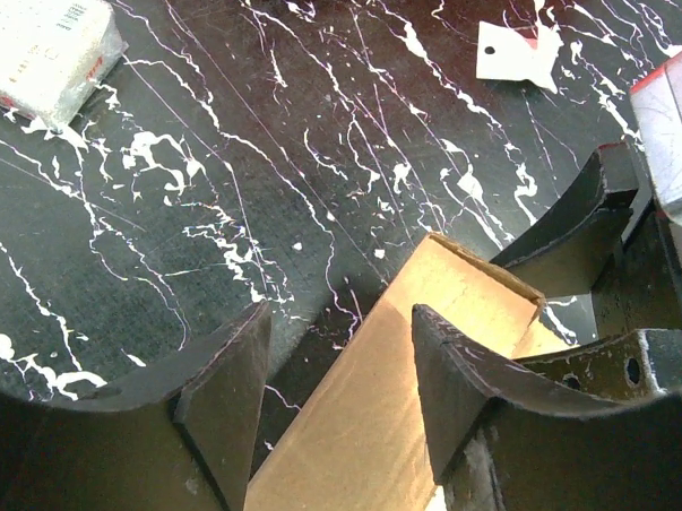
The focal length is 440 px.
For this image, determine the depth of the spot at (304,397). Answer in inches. Maybe 9.2 inches.
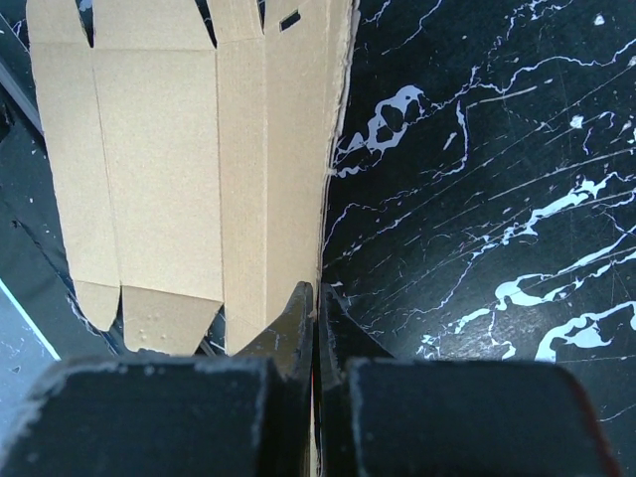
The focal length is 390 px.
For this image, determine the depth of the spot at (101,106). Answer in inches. Maybe 10.8 inches.
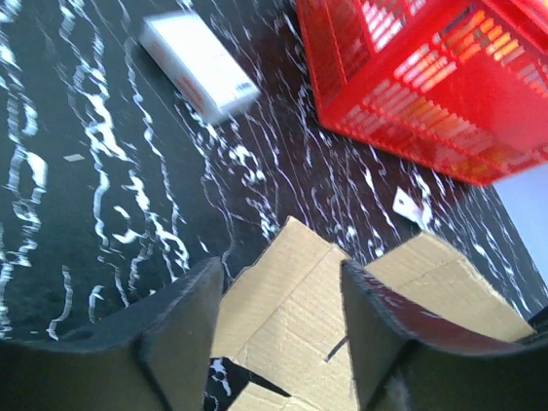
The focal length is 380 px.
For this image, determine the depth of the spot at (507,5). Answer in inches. Maybe 12.4 inches.
